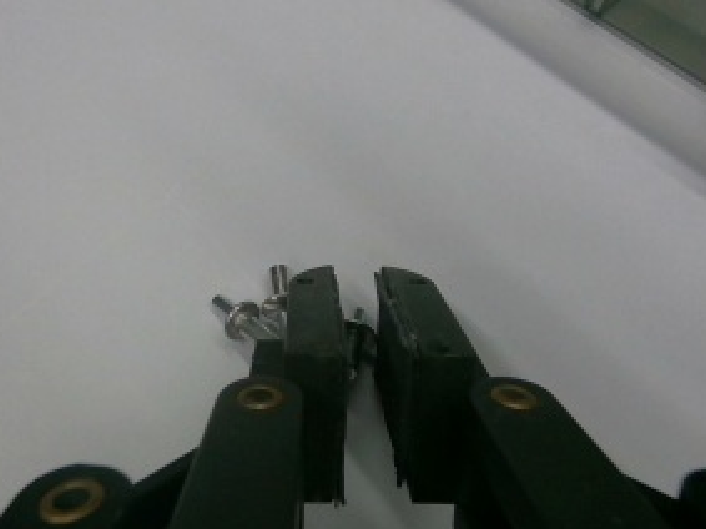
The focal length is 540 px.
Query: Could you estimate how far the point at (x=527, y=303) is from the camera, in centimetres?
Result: 11.8 cm
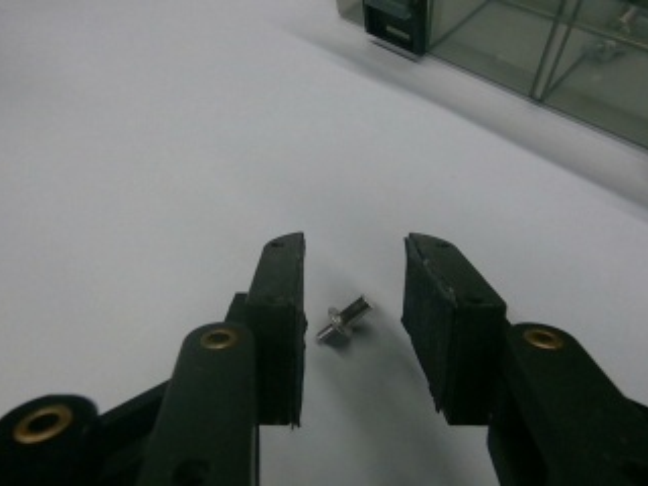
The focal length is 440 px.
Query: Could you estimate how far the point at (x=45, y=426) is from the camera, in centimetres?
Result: 5.5 cm
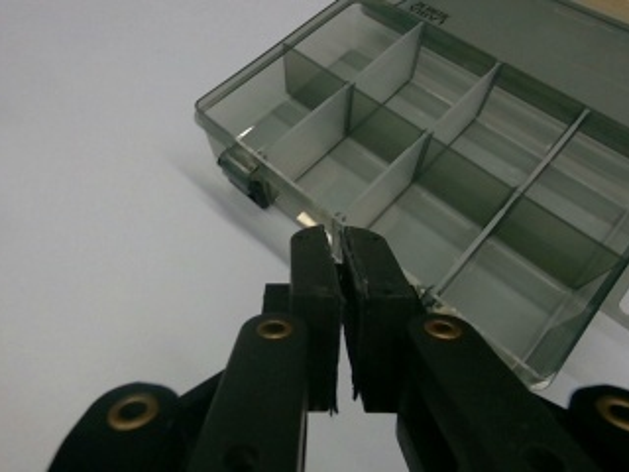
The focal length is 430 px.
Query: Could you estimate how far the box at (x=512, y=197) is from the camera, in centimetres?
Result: 18.6 cm
